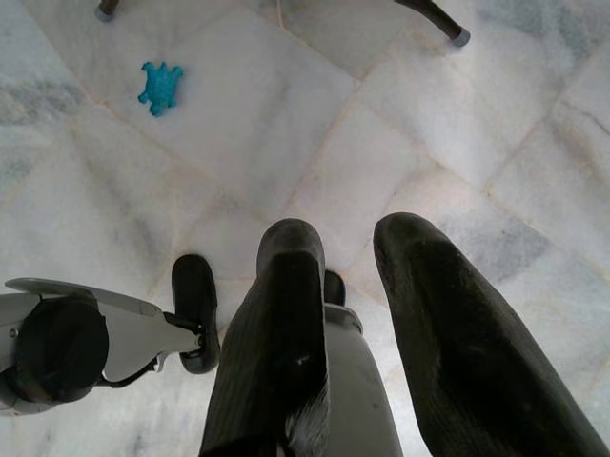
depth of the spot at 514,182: 647mm
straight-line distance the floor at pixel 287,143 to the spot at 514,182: 389mm
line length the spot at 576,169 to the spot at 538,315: 252mm
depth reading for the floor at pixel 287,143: 665mm
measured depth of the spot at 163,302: 667mm
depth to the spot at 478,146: 650mm
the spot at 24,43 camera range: 702mm
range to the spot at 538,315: 641mm
